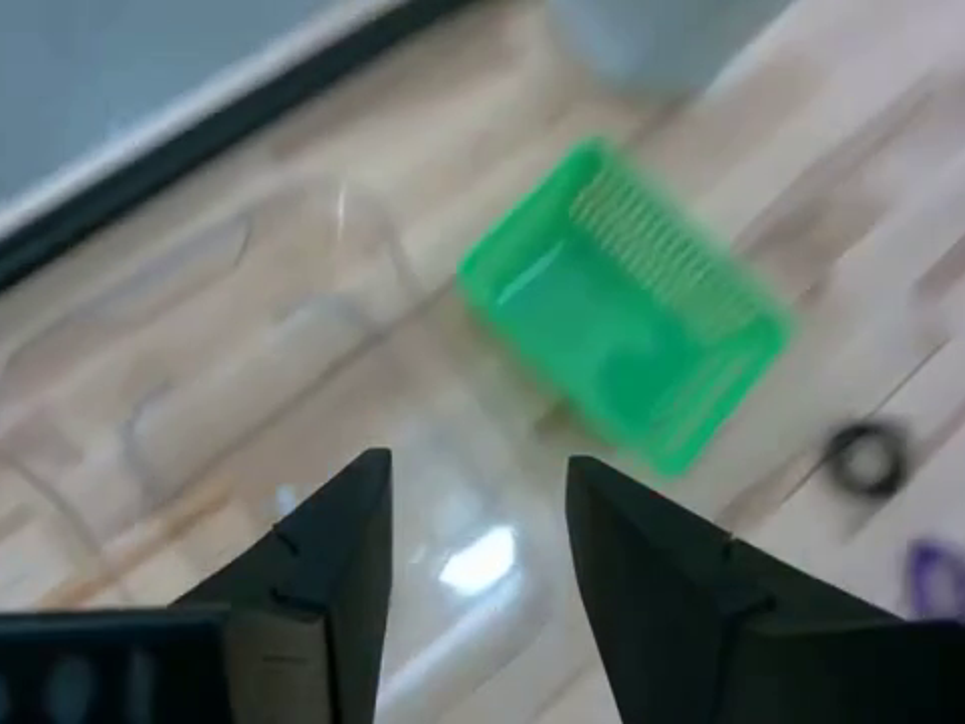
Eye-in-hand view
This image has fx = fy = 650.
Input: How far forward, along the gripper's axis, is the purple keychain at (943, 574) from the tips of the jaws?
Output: 23.6 cm
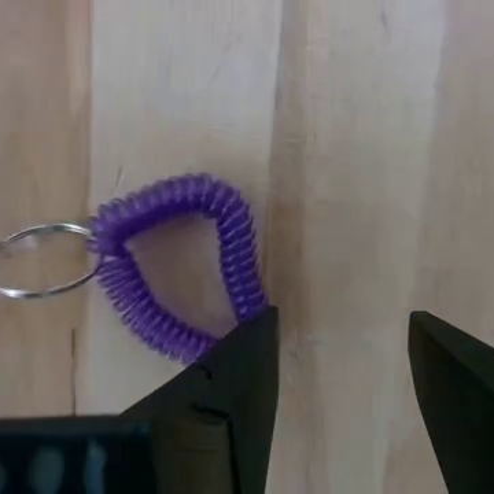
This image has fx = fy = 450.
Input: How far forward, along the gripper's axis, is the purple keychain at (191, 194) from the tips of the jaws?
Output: 1.3 cm
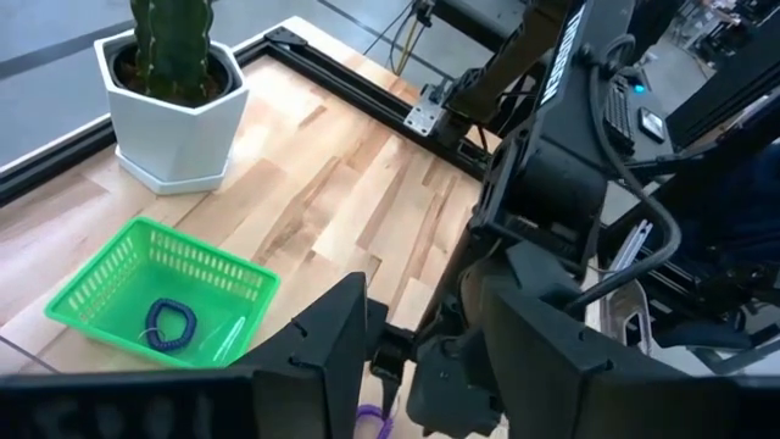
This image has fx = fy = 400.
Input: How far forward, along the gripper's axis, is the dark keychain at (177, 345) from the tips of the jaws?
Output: 21.2 cm
